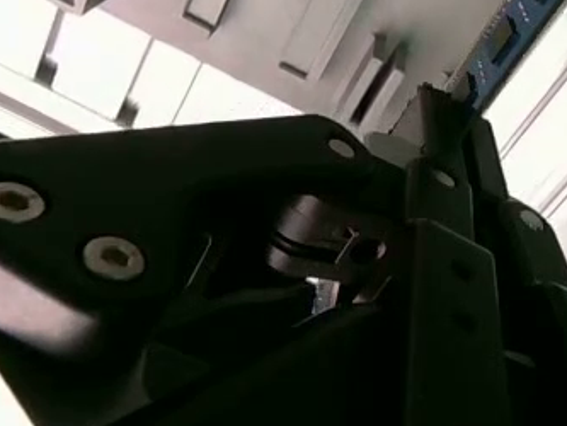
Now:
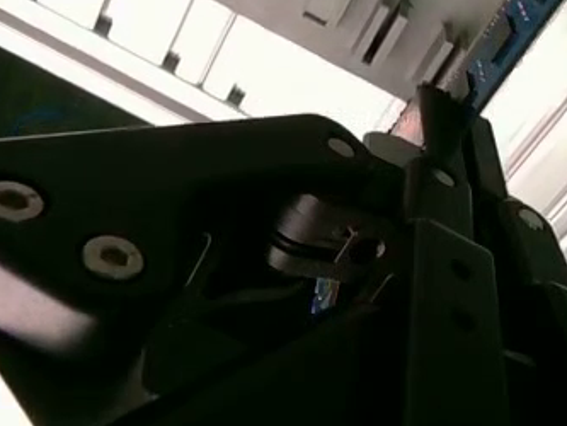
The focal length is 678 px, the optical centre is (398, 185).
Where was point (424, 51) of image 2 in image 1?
hidden
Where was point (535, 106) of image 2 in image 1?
[555, 166]
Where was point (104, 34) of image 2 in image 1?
[48, 84]
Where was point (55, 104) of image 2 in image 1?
hidden
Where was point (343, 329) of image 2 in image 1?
on the gripper
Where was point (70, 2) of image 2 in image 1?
[6, 47]
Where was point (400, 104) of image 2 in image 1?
hidden
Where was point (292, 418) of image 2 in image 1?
on the gripper
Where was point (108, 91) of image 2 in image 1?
hidden
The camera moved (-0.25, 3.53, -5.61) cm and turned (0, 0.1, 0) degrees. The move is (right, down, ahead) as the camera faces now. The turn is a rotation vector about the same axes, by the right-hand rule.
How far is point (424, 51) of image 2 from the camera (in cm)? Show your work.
Same point in image 1: hidden, so can't triangulate
Depth: about 35.9 cm
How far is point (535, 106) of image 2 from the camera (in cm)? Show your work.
Same point in image 1: (555, 166)
Lens distortion: small
Corrected for the turn = (555, 166) rotated by (0, -0.1, 0) degrees = (554, 166)
Parallax in y = 166 - 106 = 60 px
Pixels from centre = 166 - 185 = -19 px
Depth = (focal length * move down - pixels from centre * move ahead) / parallax = (678 * 3.53 - (-19) * (-5.61)) / 60 = (2393.34 - 106.59) / 60 = 2286.75 / 60 = 38.1 cm
